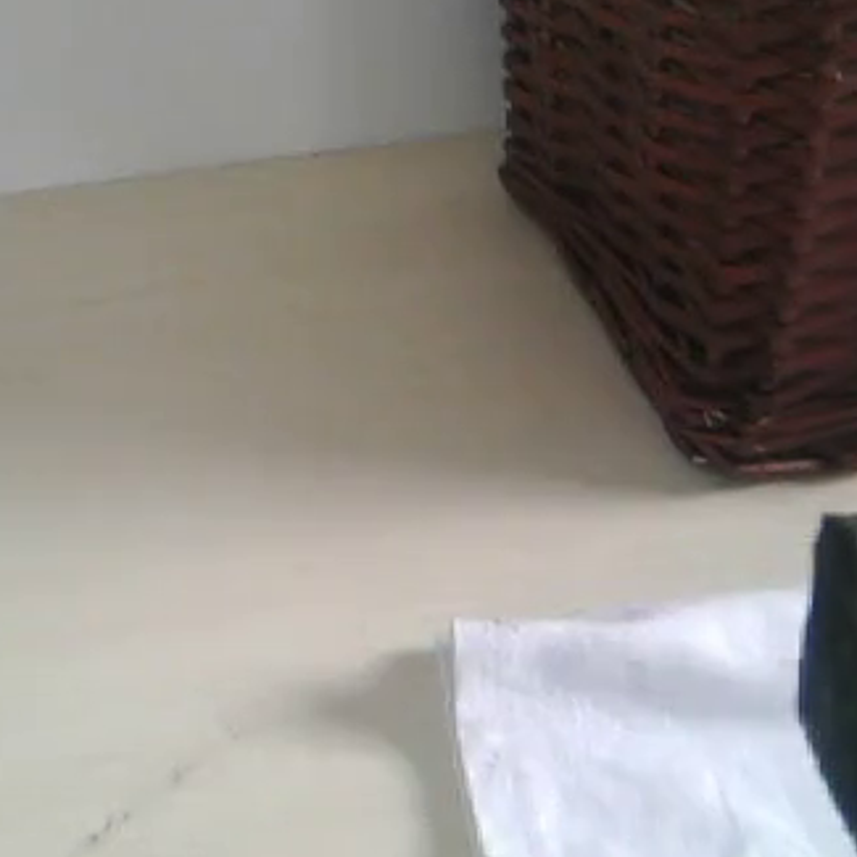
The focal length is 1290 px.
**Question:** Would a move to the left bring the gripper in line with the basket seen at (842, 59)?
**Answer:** No.

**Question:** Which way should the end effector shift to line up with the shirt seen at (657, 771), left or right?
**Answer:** right

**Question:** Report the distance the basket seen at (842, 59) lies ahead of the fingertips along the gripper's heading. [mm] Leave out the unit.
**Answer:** 254

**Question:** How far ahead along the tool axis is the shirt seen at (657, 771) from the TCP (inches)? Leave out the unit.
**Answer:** 7.7

